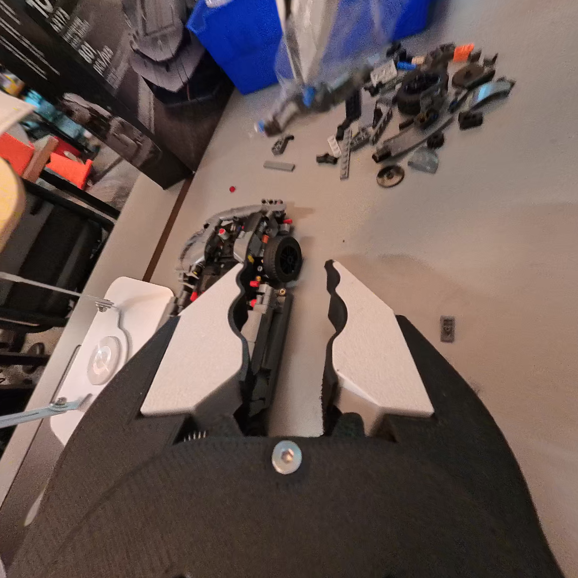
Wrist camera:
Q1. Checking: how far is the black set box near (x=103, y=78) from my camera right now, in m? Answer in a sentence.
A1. Along the camera's viewing axis, the black set box near (x=103, y=78) is 0.271m out.

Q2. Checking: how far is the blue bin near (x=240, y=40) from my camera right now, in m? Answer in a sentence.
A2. Along the camera's viewing axis, the blue bin near (x=240, y=40) is 0.315m out.

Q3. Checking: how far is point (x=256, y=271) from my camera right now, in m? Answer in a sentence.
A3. Along the camera's viewing axis, point (x=256, y=271) is 0.227m out.

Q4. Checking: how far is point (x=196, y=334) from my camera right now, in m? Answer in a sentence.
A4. Along the camera's viewing axis, point (x=196, y=334) is 0.084m out.

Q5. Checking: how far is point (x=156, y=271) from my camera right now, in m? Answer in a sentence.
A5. Along the camera's viewing axis, point (x=156, y=271) is 0.348m out.

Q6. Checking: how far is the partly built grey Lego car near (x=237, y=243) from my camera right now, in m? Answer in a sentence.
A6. Along the camera's viewing axis, the partly built grey Lego car near (x=237, y=243) is 0.216m out.

